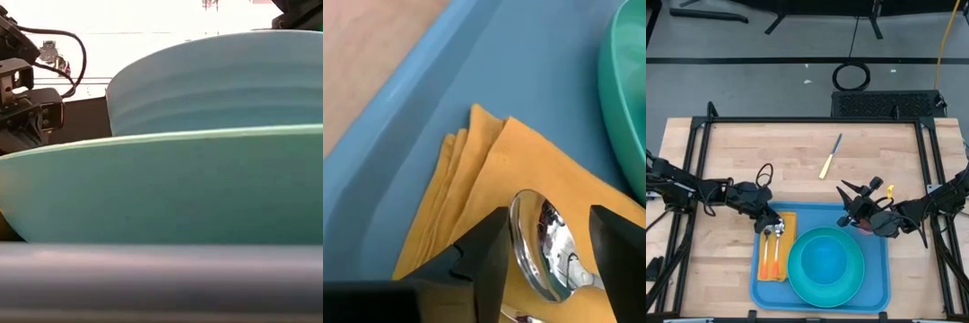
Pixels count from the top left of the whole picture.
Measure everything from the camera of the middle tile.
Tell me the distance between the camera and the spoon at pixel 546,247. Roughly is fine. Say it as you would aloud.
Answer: Eleven centimetres.
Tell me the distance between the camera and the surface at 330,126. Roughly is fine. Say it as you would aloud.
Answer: Twelve centimetres.
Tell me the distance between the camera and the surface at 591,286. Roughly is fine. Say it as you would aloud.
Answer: Thirteen centimetres.
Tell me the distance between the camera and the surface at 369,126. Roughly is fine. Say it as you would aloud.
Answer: Eleven centimetres.
